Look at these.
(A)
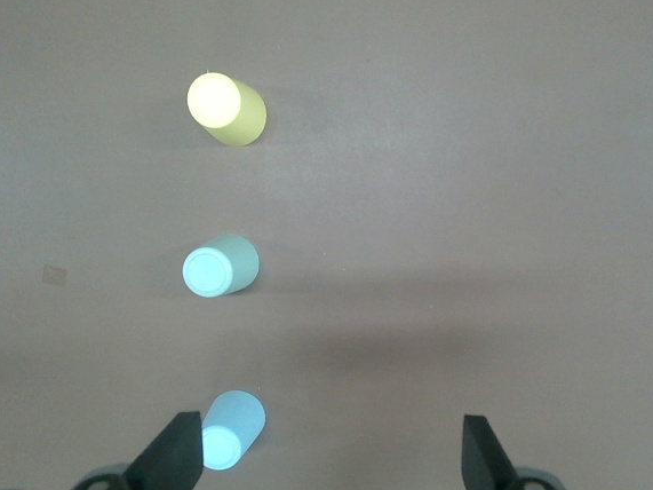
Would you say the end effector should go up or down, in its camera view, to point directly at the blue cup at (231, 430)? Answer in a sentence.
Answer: As shown by the wrist cam, the gripper reaches the blue cup at (231, 430) in aim by moving down.
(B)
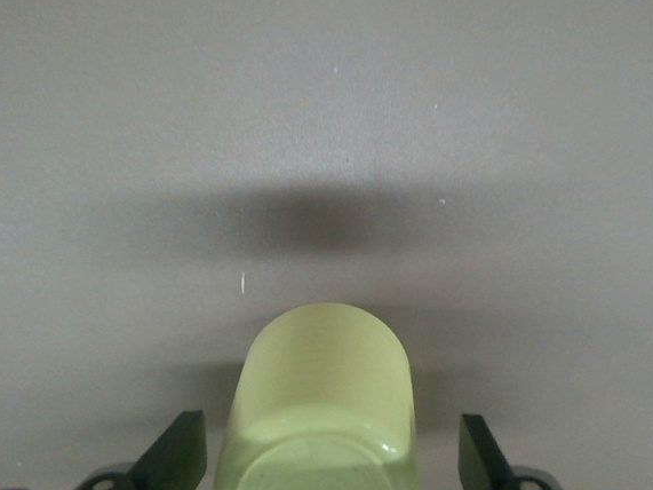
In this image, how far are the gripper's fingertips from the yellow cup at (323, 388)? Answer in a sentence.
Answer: Distance from the claw tips to the yellow cup at (323, 388) is estimated at 45 millimetres.
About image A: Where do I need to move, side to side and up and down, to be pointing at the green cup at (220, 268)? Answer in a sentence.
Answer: The gripper is lined up with the green cup at (220, 268) once it moves 146 millimetres left and 17 millimetres up.
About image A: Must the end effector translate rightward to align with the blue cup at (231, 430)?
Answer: No
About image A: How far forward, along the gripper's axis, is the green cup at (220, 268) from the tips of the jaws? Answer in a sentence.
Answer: Measured along the approach axis, the fingertips are short of the green cup at (220, 268) by 326 millimetres.
